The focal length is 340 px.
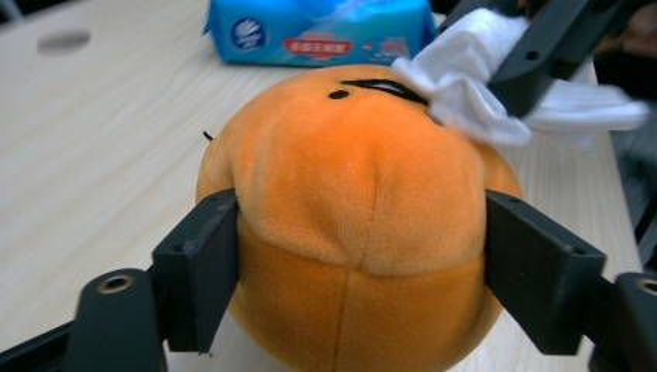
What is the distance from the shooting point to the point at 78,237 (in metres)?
0.188

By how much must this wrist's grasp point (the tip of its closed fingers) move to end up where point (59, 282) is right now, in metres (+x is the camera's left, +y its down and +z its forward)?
(0.147, 0.042, 0.057)

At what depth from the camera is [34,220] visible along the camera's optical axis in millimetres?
196

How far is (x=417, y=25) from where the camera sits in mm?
290

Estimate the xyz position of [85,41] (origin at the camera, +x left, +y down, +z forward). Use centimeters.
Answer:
(25.5, -15.3, 35.1)

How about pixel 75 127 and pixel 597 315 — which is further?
pixel 75 127

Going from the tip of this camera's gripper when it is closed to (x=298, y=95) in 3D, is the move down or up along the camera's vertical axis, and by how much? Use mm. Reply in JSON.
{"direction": "up", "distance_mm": 32}

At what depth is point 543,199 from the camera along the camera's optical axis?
21.6 cm

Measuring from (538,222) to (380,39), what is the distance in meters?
0.261

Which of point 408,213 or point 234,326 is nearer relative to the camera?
point 408,213

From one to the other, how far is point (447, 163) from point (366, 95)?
0.088 feet

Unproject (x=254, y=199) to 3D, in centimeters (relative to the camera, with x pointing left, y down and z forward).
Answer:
(1.7, 0.3, 7.7)

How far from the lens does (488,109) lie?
8.8 cm

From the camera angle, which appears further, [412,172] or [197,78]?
[197,78]

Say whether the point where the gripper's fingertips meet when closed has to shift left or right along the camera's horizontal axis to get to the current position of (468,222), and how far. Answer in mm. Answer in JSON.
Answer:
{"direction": "right", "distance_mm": 22}

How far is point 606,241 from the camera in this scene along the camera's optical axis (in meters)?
0.195

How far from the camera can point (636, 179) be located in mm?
1126

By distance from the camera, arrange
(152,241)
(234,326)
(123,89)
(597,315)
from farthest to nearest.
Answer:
(123,89) > (152,241) > (234,326) > (597,315)

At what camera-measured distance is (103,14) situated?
1.301 ft

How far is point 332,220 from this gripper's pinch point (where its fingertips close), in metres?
0.042

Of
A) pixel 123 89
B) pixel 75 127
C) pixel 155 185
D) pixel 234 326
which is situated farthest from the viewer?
pixel 123 89

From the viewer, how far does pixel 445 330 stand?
78mm

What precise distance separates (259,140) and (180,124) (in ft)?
0.666

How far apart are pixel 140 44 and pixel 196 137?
0.586 ft

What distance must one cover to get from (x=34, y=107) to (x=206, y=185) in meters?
0.273

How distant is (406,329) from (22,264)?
20.6 centimetres

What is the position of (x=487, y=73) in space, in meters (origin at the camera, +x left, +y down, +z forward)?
(-0.040, -0.029, 0.085)
